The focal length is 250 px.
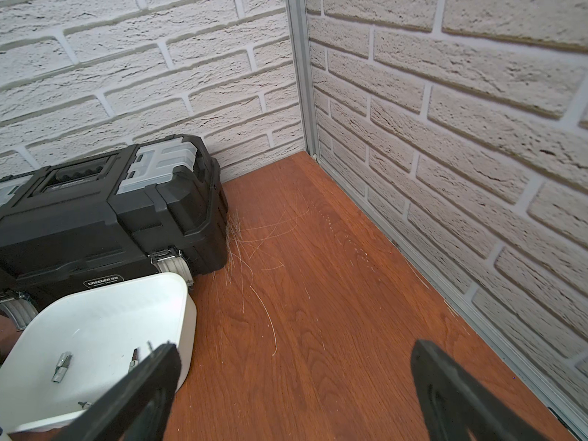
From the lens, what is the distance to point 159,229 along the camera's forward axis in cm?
36.2

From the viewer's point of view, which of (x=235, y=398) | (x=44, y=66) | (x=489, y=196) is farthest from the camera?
(x=44, y=66)

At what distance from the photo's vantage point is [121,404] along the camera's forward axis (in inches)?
2.68

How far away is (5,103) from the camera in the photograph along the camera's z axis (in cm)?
44.8

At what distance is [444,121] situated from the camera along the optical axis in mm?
297

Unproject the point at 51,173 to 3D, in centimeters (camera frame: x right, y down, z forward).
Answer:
(-42.8, -7.8, 44.1)

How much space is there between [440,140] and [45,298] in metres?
0.633

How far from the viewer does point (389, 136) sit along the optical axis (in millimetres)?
401

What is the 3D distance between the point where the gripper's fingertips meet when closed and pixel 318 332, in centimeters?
28.2

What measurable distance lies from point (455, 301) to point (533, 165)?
0.250 m

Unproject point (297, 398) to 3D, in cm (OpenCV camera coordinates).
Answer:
(0.4, 20.6, 31.0)

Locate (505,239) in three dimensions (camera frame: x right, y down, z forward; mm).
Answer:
(247, 20, 284)

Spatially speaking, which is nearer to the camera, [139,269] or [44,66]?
[139,269]

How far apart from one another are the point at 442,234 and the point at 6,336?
74.7 cm

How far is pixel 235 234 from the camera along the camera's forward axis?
51.4 centimetres

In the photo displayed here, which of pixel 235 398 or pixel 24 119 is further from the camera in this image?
pixel 24 119

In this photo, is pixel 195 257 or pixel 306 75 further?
pixel 306 75

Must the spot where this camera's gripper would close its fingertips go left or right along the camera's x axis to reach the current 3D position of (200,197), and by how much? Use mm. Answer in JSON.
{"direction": "left", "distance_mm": 145}

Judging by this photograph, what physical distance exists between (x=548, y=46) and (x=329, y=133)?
441 mm

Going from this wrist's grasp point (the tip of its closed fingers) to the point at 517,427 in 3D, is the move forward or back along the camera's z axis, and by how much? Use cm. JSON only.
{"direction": "back", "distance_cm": 3.6}

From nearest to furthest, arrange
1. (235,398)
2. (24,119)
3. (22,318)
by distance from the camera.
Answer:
(235,398) → (22,318) → (24,119)

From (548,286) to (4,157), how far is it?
888mm

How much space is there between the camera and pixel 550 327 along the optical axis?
278 millimetres

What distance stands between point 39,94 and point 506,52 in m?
0.704

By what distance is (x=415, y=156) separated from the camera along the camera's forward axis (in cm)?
36.6

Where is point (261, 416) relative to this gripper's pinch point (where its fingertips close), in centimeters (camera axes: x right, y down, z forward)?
(-4.2, 17.3, 20.9)

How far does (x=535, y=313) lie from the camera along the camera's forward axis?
0.287 m
